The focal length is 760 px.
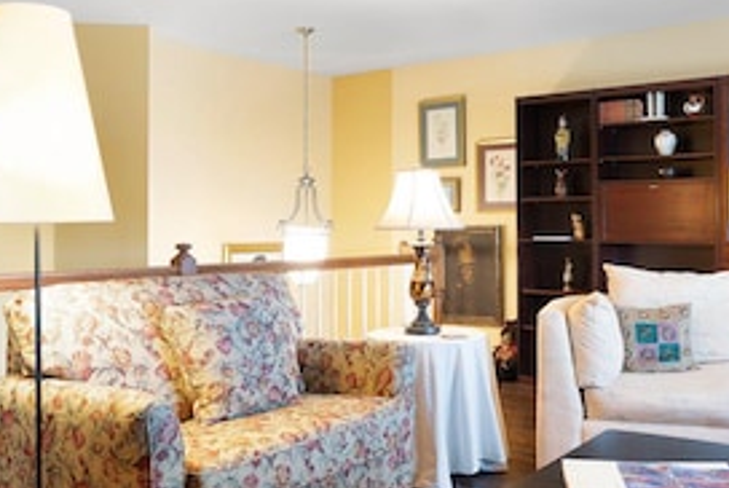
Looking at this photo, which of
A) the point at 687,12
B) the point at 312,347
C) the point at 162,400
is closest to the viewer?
the point at 162,400

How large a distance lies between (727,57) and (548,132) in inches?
48.4

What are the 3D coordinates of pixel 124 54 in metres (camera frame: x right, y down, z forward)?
(-1.49, -1.19, 4.96)

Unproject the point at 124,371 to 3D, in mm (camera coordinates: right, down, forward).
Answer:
(-743, 402, 2451)

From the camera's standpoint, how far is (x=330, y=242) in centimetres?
632

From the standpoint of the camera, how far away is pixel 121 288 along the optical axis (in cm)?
261

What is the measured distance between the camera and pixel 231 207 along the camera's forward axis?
18.2 feet

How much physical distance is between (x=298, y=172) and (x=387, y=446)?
373cm

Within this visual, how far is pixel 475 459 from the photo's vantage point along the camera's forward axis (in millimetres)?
3190

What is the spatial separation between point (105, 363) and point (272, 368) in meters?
0.56

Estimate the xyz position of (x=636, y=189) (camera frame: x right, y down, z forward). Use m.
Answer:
(1.70, -0.34, 4.56)

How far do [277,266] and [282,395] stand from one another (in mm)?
964

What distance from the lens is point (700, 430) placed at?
2785 millimetres

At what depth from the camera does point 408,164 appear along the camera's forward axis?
19.6 feet

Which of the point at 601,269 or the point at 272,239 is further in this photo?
the point at 272,239

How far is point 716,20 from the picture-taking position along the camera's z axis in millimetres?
4502

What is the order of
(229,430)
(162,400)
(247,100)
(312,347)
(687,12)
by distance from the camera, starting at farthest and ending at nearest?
(247,100) → (687,12) → (312,347) → (229,430) → (162,400)

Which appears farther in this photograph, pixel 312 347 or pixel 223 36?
pixel 223 36

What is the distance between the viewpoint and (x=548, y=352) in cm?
304

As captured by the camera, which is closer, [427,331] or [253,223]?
[427,331]

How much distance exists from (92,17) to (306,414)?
130 inches

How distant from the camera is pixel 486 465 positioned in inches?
129

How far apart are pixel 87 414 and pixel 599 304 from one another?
200 centimetres
